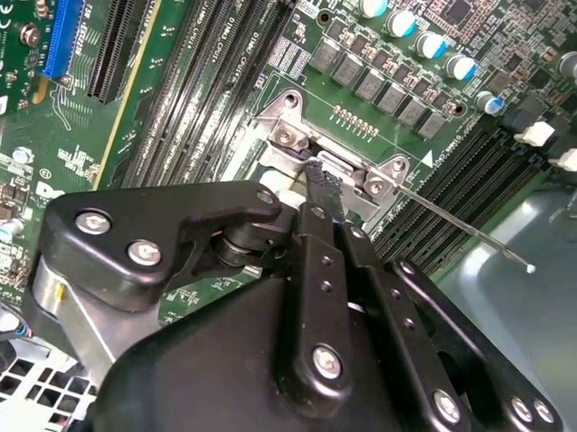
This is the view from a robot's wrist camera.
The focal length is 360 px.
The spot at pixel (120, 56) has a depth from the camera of 5.2 inches.
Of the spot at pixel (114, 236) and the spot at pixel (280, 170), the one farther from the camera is the spot at pixel (280, 170).
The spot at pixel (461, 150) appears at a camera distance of 6.0 inches.
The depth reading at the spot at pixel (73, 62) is 5.5 inches.
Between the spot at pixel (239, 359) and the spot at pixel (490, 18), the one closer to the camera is the spot at pixel (239, 359).
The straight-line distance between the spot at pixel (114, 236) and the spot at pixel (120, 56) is 3.6 inches.
